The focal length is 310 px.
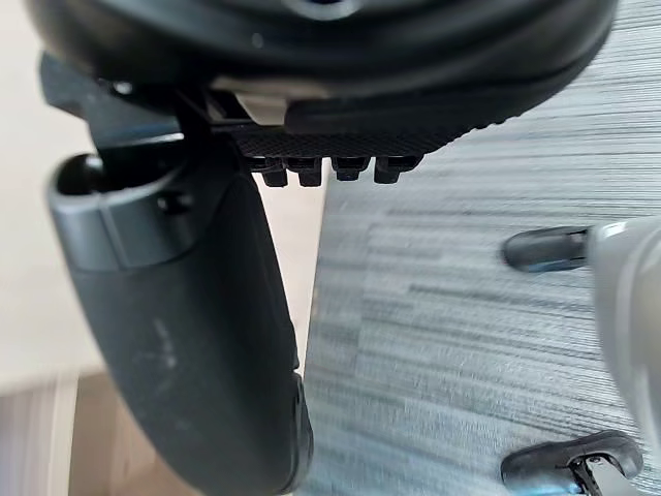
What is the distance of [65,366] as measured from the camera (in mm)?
285

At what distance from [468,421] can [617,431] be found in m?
0.212

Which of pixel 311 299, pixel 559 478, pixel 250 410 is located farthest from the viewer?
pixel 311 299

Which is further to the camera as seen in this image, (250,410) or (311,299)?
(311,299)

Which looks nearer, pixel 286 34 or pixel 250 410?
pixel 286 34

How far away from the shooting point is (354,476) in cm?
62.0

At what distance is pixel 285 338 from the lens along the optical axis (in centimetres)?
7.7

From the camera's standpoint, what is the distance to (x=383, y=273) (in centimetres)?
63.6

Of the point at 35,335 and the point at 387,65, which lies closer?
the point at 387,65

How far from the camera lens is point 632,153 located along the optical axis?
0.482 metres

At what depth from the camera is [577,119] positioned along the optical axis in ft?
1.695

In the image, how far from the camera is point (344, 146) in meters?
0.077

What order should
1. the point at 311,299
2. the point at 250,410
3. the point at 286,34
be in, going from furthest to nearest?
1. the point at 311,299
2. the point at 250,410
3. the point at 286,34

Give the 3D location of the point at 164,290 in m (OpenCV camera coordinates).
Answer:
(-0.028, 0.006, 0.051)

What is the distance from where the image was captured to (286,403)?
7.7 cm

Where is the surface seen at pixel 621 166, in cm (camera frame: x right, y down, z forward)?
(45.1, -13.4, 48.7)

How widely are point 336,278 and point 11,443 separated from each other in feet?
1.699

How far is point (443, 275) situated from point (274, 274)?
557mm

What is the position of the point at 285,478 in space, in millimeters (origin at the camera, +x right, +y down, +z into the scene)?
(-13, 59, 81)

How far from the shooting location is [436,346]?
57.8cm

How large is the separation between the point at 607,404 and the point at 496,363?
0.159 meters

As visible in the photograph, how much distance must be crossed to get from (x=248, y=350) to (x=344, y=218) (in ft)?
2.070

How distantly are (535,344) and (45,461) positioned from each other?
64.2cm
